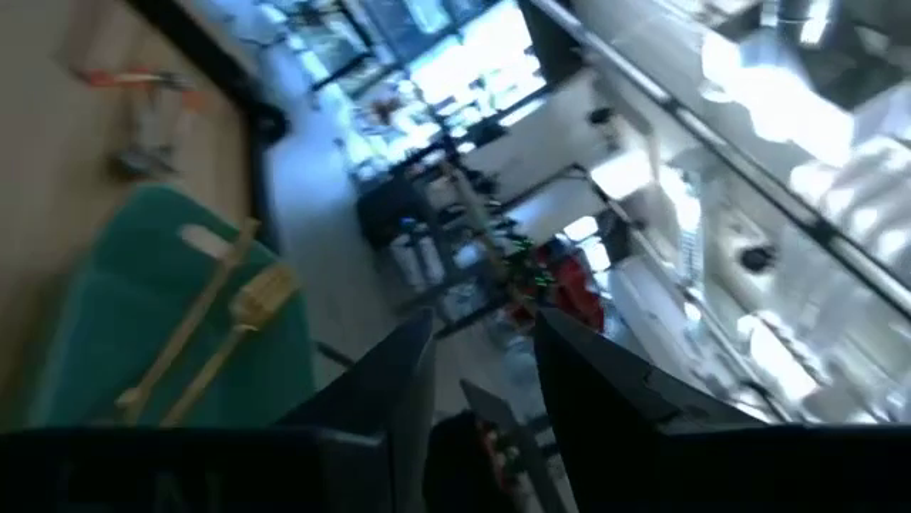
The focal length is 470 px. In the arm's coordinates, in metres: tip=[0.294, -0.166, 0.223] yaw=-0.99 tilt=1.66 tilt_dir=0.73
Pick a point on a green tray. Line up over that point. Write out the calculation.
Green tray: at (144, 275)
Going straight down, the gripper lands: below the picture
Error right in the picture ≈ -0.084 m
Error up in the picture ≈ 0.198 m
Picture right, in the arm's axes = (cos(yaw), sin(yaw)) = (cos(-0.99), sin(-0.99)) = (0.549, -0.836)
Picture up, in the arm's axes = (-sin(yaw), cos(yaw)) = (0.836, 0.549)
Move = error right · picture right + error up · picture up = -0.084 · (0.549, -0.836) + 0.198 · (0.836, 0.549) = (0.119, 0.179) m
Goal = tip + move = (0.294, -0.166) + (0.119, 0.179) = (0.413, 0.013) m
Length of the move = √(0.119² + 0.179²) = 0.215 m
Lined up before moving (within 0.02 m)? 0.215 ≥ 0.02, so no
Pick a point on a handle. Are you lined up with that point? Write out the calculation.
Handle: at (134, 398)
Going straight down, the gripper lands: below the picture
Error right in the picture ≈ -0.021 m
Error up in the picture ≈ 0.137 m
Picture right, in the arm's axes = (cos(yaw), sin(yaw)) = (cos(-0.99), sin(-0.99)) = (0.549, -0.836)
Picture up, in the arm's axes = (-sin(yaw), cos(yaw)) = (0.836, 0.549)
Move = error right · picture right + error up · picture up = -0.021 · (0.549, -0.836) + 0.137 · (0.836, 0.549) = (0.103, 0.093) m
Goal = tip + move = (0.294, -0.166) + (0.103, 0.093) = (0.397, -0.073) m
Length of the move = √(0.103² + 0.093²) = 0.139 m
Lined up (within 0.02 m)? 0.139 ≥ 0.02, so no
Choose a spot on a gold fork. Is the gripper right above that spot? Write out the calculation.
Gold fork: at (264, 294)
Going straight down, the gripper lands: below the picture
Error right in the picture ≈ -0.032 m
Error up in the picture ≈ 0.223 m
Picture right, in the arm's axes = (cos(yaw), sin(yaw)) = (cos(-0.99), sin(-0.99)) = (0.549, -0.836)
Picture up, in the arm's axes = (-sin(yaw), cos(yaw)) = (0.836, 0.549)
Move = error right · picture right + error up · picture up = -0.032 · (0.549, -0.836) + 0.223 · (0.836, 0.549) = (0.169, 0.149) m
Goal = tip + move = (0.294, -0.166) + (0.169, 0.149) = (0.463, -0.017) m
Length of the move = √(0.169² + 0.149²) = 0.225 m
Lined up (within 0.02 m)? 0.225 ≥ 0.02, so no
